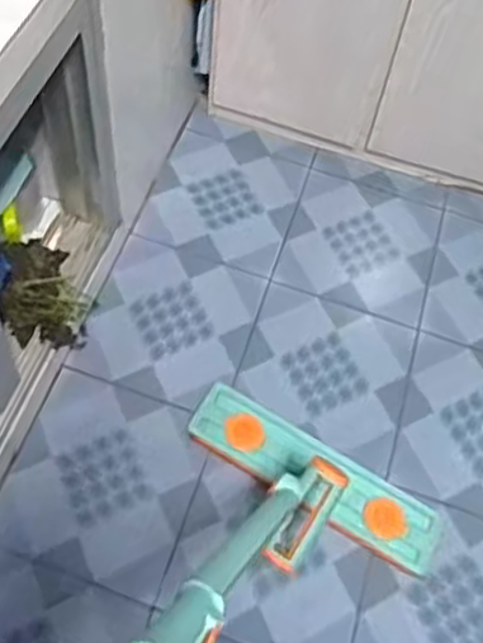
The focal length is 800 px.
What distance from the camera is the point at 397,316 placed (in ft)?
5.09

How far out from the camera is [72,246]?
1454 mm

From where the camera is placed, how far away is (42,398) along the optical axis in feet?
4.63

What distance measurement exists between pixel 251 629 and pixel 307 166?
0.85 m

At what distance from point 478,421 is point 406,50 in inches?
26.49

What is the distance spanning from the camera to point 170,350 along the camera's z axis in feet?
4.89

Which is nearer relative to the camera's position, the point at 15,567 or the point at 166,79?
the point at 15,567

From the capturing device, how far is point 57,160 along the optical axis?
135.9 cm

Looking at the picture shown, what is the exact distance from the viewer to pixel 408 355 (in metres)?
1.52

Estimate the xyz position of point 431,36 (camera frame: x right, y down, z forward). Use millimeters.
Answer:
(346, -514, 1380)

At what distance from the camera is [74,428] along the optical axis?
1420 millimetres

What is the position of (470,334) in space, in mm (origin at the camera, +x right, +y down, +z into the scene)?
(432, 16, 1547)

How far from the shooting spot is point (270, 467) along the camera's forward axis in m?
1.40

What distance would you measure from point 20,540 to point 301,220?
2.473ft

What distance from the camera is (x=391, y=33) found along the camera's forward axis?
134.8 cm

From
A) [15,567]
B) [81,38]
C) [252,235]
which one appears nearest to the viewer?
[81,38]

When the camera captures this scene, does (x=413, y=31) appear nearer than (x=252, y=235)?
Yes

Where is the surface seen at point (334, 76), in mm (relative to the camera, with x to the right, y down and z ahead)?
(174, -455, 1440)

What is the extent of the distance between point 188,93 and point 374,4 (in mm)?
500

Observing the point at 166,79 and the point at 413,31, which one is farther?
the point at 166,79

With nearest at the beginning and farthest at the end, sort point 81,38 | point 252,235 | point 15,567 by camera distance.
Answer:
point 81,38 → point 15,567 → point 252,235

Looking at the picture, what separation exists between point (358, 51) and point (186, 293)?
551 mm

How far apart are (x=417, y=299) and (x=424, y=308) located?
20 mm
